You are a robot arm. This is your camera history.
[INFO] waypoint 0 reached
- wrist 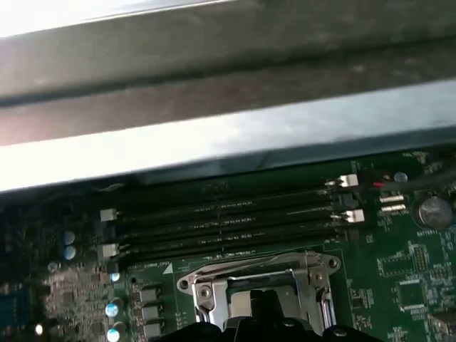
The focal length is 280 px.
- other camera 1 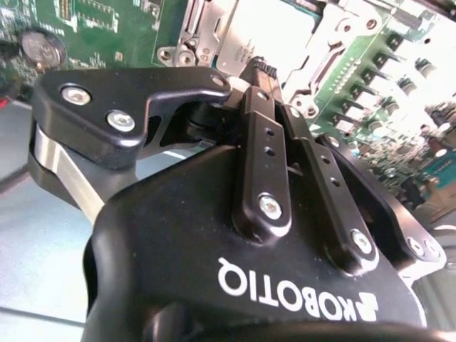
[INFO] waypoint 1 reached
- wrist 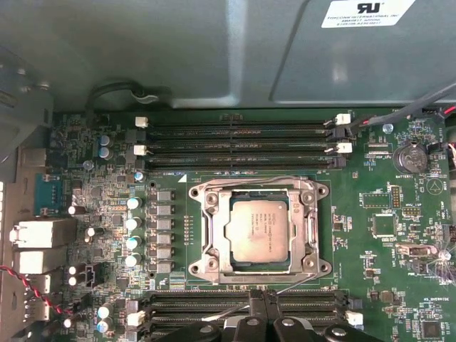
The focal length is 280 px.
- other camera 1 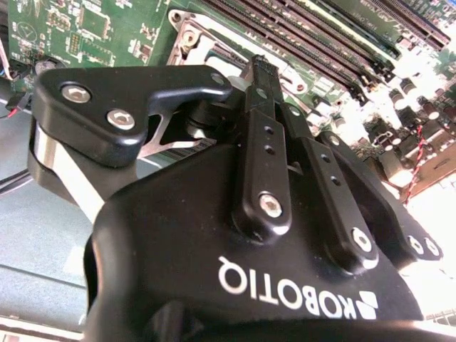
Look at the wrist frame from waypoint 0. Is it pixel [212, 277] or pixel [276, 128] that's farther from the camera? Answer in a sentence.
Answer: From the camera's viewpoint, the farther of pixel [212, 277] and pixel [276, 128] is pixel [212, 277].
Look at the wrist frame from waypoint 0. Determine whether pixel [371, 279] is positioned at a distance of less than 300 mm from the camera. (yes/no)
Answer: yes
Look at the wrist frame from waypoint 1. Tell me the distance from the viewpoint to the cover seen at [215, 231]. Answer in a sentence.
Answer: The z-distance from the camera to the cover seen at [215, 231] is 202 mm.
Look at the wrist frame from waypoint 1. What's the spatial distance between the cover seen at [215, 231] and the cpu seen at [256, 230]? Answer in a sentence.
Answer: The 3D distance between the cover seen at [215, 231] and the cpu seen at [256, 230] comes to 29 mm.
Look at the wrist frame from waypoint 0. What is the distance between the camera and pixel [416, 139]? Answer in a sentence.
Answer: Pixel [416, 139] sits 161 mm from the camera.
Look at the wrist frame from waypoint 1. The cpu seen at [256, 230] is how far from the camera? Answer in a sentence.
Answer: The range from the camera to the cpu seen at [256, 230] is 200 mm.
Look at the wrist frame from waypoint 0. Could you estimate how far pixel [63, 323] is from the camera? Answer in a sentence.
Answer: Seen from the camera, pixel [63, 323] lies at a depth of 177 mm.
